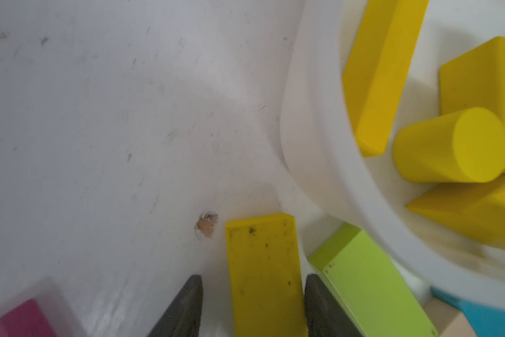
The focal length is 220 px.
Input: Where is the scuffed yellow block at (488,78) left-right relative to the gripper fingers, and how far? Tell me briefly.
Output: Maybe 12.1 cm to the right.
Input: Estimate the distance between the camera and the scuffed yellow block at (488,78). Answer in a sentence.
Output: Its depth is about 10.6 cm.
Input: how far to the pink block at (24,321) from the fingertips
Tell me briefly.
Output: About 8.2 cm.
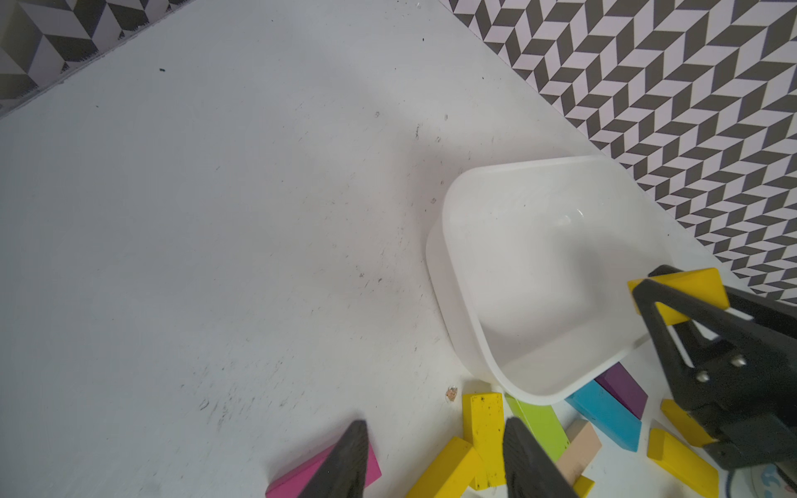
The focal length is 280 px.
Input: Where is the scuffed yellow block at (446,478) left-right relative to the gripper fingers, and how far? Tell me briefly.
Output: Maybe 1.8 cm to the right.
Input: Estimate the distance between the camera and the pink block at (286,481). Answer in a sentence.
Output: Its depth is about 16.6 cm.
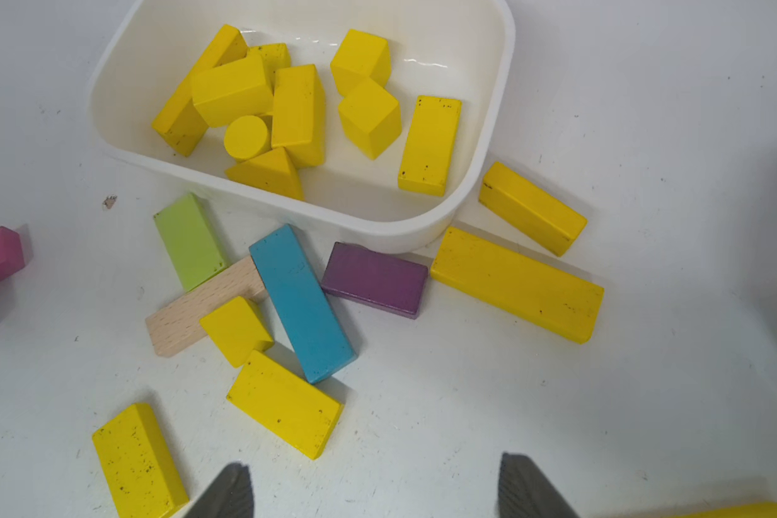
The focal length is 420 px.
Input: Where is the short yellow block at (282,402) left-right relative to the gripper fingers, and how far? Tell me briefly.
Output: Maybe 3.9 cm to the left.
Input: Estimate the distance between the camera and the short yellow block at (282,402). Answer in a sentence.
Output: Its depth is about 23.5 cm.
